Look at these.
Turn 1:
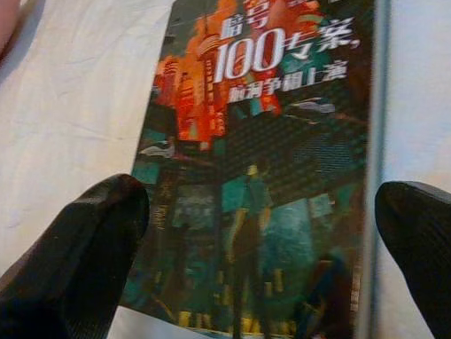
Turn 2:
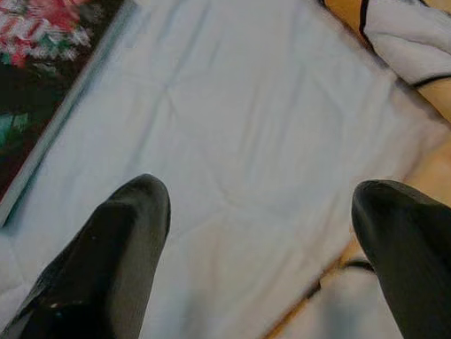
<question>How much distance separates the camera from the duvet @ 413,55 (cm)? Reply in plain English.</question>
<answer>27.5 cm, roughly.</answer>
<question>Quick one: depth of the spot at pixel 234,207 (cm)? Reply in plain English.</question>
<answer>Around 21.1 cm.</answer>
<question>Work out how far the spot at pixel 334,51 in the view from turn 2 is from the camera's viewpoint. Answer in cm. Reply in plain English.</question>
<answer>29.8 cm.</answer>
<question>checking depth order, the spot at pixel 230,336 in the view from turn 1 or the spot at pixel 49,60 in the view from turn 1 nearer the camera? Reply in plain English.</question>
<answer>It's the spot at pixel 230,336 in the view from turn 1.</answer>
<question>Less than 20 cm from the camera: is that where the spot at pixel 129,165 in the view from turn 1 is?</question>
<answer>no</answer>
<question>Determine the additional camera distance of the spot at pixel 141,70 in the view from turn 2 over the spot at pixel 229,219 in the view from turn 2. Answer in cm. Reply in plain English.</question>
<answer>Around 5.3 cm deeper.</answer>
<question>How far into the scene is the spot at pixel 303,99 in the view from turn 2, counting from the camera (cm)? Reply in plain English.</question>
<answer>26.1 cm, roughly.</answer>
